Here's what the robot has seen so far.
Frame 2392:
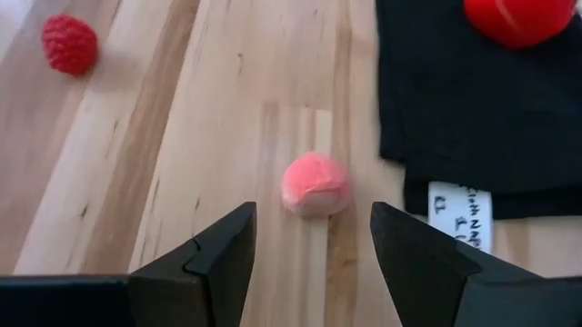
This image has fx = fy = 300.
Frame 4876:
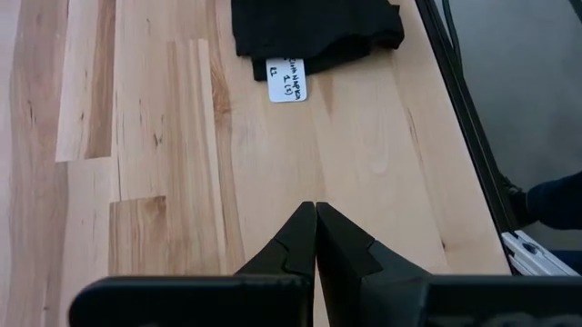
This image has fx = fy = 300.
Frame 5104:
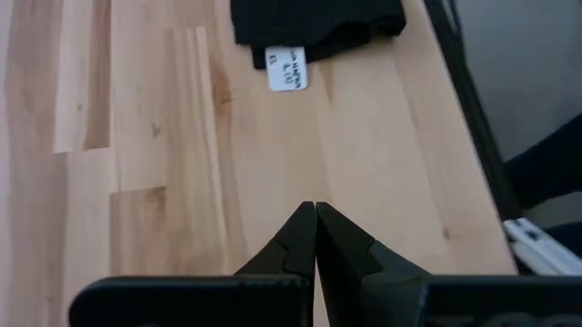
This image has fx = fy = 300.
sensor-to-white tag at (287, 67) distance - 27.0 cm
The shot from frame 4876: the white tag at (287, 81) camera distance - 27.5 cm
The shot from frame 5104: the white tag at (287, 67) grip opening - 3.7 cm
